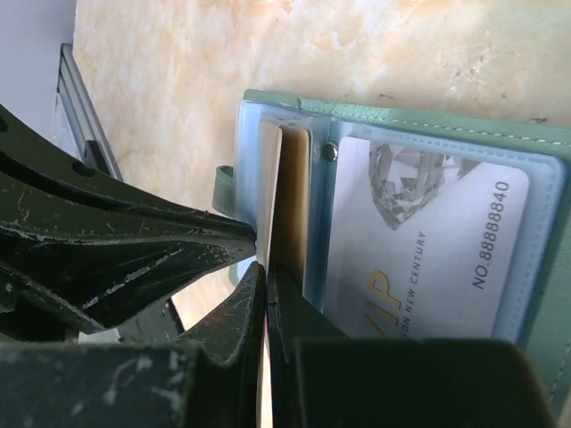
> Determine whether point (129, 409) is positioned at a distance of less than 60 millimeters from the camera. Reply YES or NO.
YES.
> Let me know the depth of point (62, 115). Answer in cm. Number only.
54.5
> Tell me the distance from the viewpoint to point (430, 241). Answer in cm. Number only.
10.3
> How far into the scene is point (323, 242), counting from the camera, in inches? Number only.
5.5
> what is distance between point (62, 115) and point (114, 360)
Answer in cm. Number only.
61.7
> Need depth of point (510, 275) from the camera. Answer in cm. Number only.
9.0
